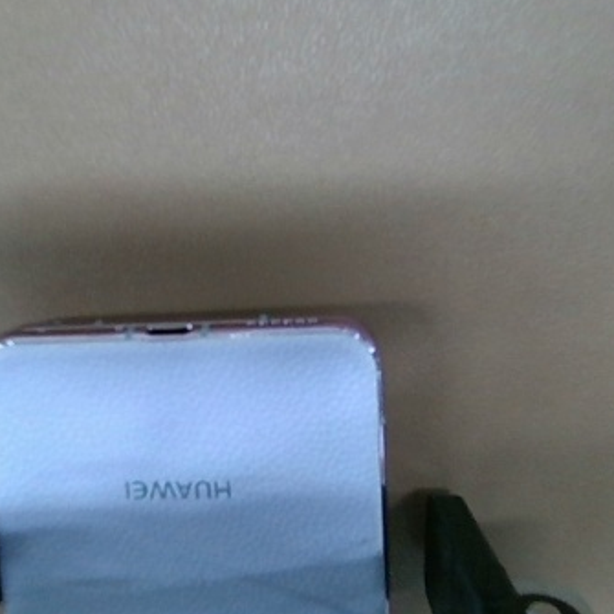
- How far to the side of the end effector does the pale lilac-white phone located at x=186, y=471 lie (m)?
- Left 0.003 m
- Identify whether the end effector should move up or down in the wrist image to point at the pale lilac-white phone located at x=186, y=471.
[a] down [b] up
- b
